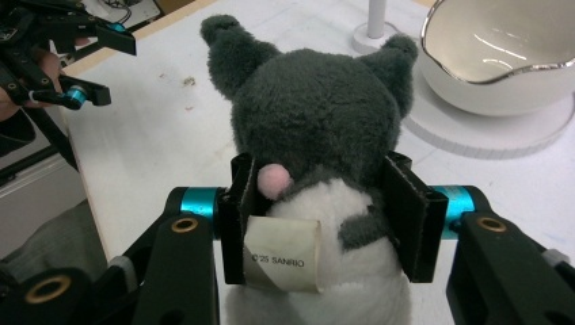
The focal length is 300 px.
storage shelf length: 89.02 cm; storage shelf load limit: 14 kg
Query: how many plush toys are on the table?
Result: just one
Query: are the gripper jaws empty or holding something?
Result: they're holding something, a plush toy.
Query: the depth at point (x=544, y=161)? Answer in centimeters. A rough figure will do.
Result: 26cm
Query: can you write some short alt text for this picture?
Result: a robot gripper holds a dark gray and white plush toy over a white table.
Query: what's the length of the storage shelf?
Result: 89.02 cm
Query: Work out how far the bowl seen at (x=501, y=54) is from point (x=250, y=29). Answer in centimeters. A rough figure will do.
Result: 34cm
